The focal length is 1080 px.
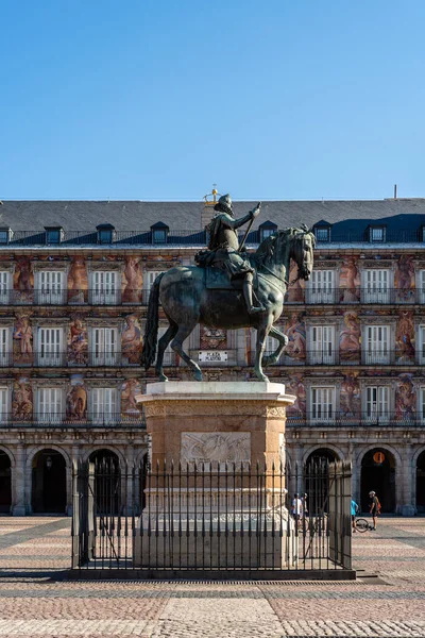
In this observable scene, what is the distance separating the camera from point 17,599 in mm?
14234

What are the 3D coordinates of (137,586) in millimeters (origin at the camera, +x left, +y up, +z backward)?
(1053, -3757, -15250)

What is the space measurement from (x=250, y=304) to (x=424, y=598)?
529 cm

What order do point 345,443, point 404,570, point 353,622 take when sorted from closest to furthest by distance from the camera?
point 353,622, point 404,570, point 345,443

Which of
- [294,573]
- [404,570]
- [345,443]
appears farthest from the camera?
[345,443]

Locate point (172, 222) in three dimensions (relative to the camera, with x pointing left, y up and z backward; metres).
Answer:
(2.04, 4.93, -55.62)

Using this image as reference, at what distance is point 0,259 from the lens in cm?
5272

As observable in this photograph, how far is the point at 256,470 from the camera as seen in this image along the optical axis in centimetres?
1667

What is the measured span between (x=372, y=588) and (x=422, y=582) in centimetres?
182

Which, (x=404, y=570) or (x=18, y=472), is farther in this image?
(x=18, y=472)

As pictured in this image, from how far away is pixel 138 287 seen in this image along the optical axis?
173 ft

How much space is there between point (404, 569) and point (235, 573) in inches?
185

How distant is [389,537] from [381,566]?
1129 cm

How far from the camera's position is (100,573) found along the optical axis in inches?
634

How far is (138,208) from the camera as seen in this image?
187ft

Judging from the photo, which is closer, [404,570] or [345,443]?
[404,570]

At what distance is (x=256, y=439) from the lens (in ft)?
56.2

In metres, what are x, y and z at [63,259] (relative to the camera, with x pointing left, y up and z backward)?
(7.26, 2.87, -52.75)

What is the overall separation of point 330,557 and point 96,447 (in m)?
33.9

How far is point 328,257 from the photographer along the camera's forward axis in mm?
52656

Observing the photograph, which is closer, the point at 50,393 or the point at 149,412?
the point at 149,412

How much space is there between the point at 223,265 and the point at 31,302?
35.9 meters

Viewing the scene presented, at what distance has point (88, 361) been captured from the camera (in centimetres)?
5238
